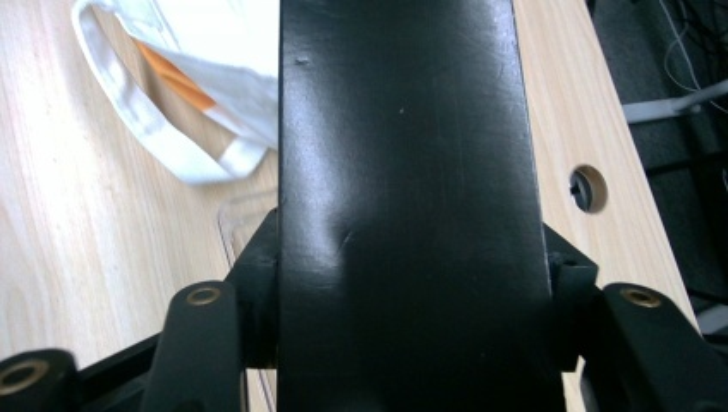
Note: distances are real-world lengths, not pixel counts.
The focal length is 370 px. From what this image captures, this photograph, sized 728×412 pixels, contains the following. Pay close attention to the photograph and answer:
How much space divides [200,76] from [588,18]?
1.368 feet

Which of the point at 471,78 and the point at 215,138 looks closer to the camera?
the point at 471,78

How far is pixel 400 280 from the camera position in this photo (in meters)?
0.072

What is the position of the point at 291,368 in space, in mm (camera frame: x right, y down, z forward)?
(-13, 30, 70)

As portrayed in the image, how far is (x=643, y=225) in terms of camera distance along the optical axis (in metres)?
0.381

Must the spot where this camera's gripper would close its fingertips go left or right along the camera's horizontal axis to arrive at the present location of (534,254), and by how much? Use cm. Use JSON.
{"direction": "right", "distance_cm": 2.5}

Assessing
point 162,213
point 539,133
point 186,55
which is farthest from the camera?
point 539,133

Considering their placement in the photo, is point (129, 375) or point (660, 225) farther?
point (660, 225)

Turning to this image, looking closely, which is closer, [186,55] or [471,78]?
[471,78]

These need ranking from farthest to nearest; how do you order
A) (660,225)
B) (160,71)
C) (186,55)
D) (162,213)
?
(660,225)
(162,213)
(160,71)
(186,55)

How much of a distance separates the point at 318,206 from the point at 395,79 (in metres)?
0.032

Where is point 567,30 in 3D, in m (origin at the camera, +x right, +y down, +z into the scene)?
(0.218, -0.189, 0.393)

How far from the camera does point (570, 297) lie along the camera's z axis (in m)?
0.074

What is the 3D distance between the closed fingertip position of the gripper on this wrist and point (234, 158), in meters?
0.179

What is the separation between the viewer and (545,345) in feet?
0.231

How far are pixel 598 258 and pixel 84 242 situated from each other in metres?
0.417

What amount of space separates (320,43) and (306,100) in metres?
0.013

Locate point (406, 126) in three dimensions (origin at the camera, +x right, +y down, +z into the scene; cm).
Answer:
(0.9, -1.7, 7.8)

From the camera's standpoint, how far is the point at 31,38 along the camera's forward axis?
0.237 m

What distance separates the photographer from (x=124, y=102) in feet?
0.702

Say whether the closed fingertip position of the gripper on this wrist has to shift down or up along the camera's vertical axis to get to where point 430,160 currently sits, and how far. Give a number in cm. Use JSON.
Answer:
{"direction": "up", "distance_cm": 1.8}

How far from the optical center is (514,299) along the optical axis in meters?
0.072

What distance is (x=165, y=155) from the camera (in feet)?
0.732

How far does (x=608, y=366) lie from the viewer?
66 mm

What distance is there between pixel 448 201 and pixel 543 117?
339 mm

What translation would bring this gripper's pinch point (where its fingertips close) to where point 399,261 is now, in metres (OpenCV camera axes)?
(-0.002, 0.002, -0.039)

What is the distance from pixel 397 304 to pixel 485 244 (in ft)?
0.069
